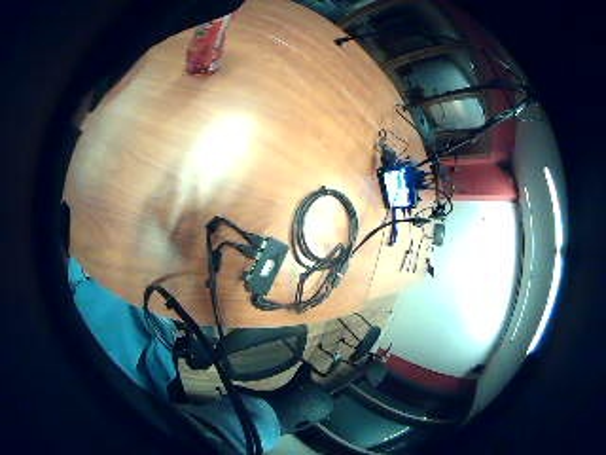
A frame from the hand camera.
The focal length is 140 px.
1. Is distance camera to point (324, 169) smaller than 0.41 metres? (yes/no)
yes
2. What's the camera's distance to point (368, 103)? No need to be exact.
Estimated at 33 centimetres.
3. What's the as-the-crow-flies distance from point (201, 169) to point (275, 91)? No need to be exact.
Around 19 centimetres, point to point.
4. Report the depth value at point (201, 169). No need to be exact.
Estimated at 16 centimetres.
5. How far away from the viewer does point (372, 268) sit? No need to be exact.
Somewhere near 38 centimetres.
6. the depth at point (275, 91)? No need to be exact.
It's roughly 20 centimetres from the lens.
